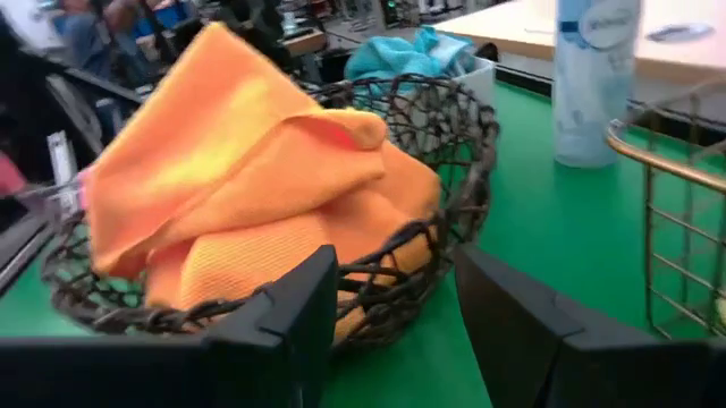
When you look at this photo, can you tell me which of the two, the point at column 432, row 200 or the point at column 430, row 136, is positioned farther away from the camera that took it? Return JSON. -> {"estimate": "point at column 430, row 136"}
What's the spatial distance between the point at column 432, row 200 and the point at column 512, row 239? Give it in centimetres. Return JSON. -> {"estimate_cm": 7.2}
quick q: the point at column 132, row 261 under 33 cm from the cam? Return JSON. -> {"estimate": true}
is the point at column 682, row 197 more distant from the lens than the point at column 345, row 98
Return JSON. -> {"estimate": false}
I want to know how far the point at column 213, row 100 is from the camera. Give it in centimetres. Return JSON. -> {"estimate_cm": 23.6}
